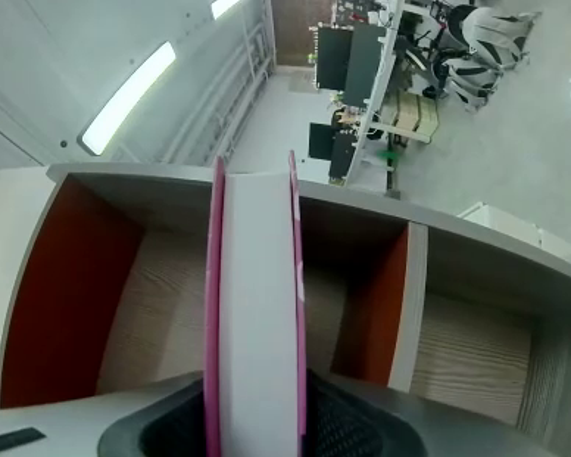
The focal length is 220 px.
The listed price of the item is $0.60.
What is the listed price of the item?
$0.60
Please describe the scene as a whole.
A dark gripper holds an object with pink covers and a white edge in front of a shelf unit with open compartments, some of which have reddish-brown sides. Beyond the shelf is a bright room containing a desk with dark monitors, chairs and a pale floor. The view is tilted, and elongated lights are visible on the ceiling.
For this image, determine the depth of the book at 253,311. I need it in cm.
7.6
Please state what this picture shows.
The picture shows a pink-covered, book-like object with a white edge held by a dark gripper in front of a shelf unit, with an office-like room in the background.
How far back from the lens is the point at 99,154? I need it in cm.
114.8
